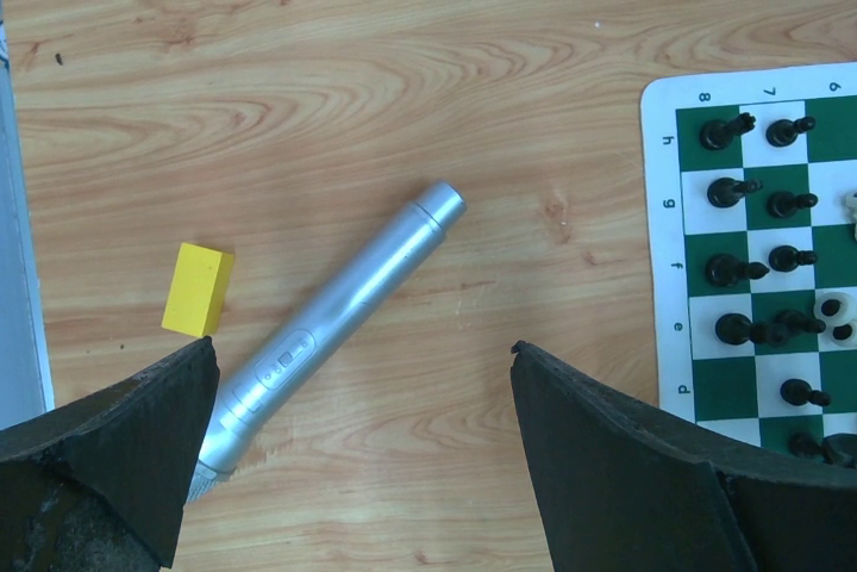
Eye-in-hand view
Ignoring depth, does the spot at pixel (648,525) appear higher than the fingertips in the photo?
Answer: no
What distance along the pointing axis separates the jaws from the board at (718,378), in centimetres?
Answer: 7.0 cm
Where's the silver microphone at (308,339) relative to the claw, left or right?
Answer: left
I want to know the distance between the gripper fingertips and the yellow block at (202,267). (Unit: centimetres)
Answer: 17.0 cm
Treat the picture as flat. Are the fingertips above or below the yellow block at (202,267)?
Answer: below
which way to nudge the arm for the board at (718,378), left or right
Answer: right
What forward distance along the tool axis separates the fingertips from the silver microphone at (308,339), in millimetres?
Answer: 76 mm
